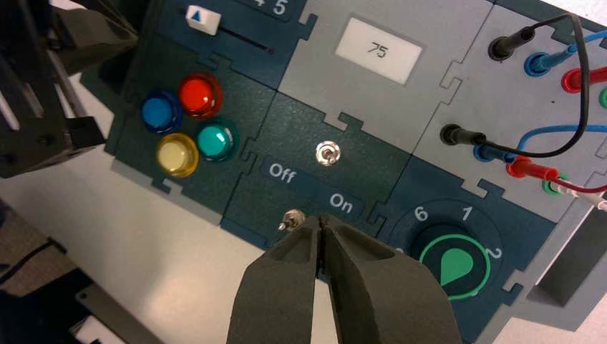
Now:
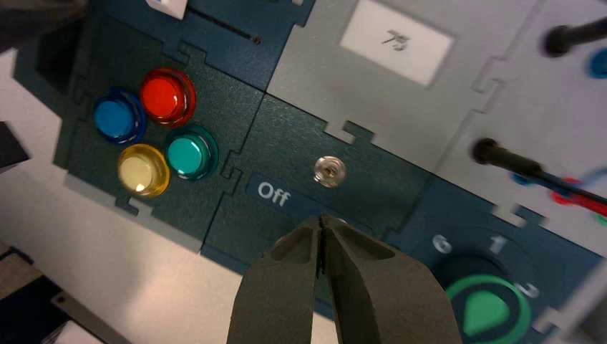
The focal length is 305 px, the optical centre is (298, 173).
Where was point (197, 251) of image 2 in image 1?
[218, 224]
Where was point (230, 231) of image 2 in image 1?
[246, 206]
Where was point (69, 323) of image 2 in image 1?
[90, 318]
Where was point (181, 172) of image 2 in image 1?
[207, 155]
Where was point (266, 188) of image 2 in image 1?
[276, 168]
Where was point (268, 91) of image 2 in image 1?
[279, 89]
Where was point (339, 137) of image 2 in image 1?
[335, 126]
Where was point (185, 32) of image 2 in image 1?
[215, 45]
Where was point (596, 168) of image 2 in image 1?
[541, 147]
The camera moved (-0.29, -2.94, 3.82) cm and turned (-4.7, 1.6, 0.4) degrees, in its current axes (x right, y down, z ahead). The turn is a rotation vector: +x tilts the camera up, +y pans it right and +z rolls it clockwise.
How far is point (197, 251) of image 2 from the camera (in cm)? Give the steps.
Match in image 1: (218, 224)
Lens distortion: small
Corrected for the turn = (218, 224) rotated by (4.7, -1.6, -0.4) degrees = (210, 199)
Disparity in y = 199 - 251 = -52 px
Pixels from centre = 199 - 173 = 26 px
Depth = (focal length × move down - pixels from centre × move ahead) / disparity = (305 × (-2.94) - 26 × 3.82) / (-52) = (-896.7 - 99.32) / (-52) = -996.02 / (-52) = 19.2 cm
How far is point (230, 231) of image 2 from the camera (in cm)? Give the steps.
Match in image 1: (246, 206)
Lens distortion: small
Corrected for the turn = (246, 206) rotated by (4.7, -1.6, -0.4) degrees = (238, 181)
Disparity in y = 181 - 231 = -50 px
Pixels from centre = 181 - 173 = 8 px
Depth = (focal length × move down - pixels from centre × move ahead) / disparity = (305 × (-2.94) - 8 × 3.82) / (-50) = (-896.7 - 30.56) / (-50) = -927.26 / (-50) = 18.5 cm
